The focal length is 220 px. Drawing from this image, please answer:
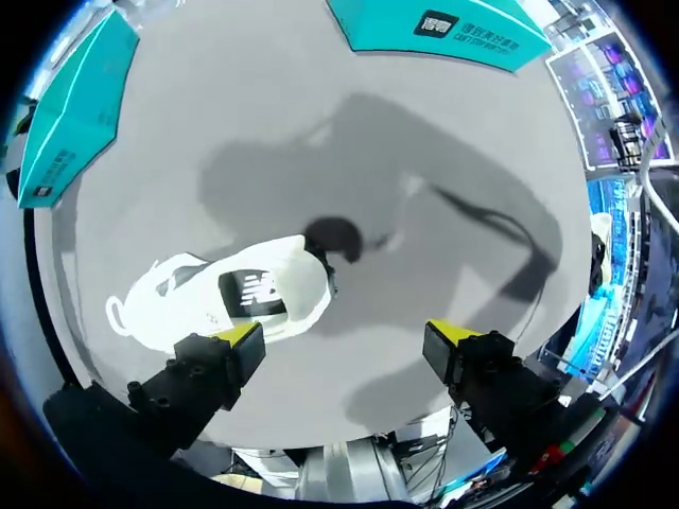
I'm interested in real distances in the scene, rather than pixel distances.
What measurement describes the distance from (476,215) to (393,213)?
0.130 meters

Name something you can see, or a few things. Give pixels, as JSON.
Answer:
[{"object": "teal box", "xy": [446, 25]}, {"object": "sneaker", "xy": [228, 292]}]

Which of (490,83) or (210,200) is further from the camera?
(490,83)

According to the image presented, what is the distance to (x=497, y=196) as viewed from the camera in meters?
0.279

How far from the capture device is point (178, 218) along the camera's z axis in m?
0.229

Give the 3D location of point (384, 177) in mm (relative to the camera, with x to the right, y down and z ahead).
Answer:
(48, -79, 256)

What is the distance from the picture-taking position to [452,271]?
0.914 ft

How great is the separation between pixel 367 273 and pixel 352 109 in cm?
20.2

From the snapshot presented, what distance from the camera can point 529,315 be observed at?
31.3 centimetres

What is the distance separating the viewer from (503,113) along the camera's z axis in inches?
10.67

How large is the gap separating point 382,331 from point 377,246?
11.1cm

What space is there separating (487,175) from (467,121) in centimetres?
8.7

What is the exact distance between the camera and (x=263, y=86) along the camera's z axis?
225 mm

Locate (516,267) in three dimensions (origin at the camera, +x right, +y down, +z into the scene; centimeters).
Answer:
(28.9, 4.0, 29.6)

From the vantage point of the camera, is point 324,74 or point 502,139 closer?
point 324,74

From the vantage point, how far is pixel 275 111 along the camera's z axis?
0.760ft

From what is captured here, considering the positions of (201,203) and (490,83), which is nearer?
(201,203)

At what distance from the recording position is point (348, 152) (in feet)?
0.813
